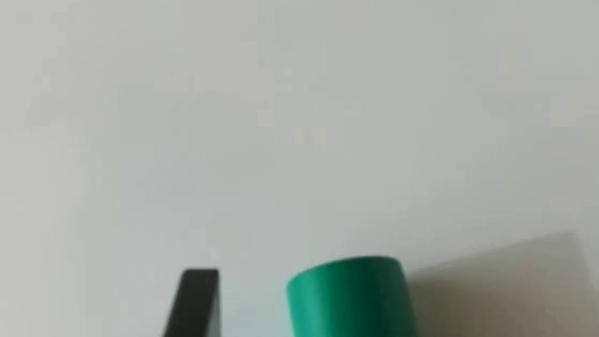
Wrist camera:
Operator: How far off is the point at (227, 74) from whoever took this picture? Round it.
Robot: 24cm
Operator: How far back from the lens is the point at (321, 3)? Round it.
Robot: 24cm
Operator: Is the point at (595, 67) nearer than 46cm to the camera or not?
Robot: Yes
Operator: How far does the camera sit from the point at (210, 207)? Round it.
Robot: 22cm
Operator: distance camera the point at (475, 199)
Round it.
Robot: 21cm
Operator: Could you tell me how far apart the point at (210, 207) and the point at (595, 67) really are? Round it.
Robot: 11cm
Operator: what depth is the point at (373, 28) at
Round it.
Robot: 23cm
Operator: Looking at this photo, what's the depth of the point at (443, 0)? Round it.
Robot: 23cm
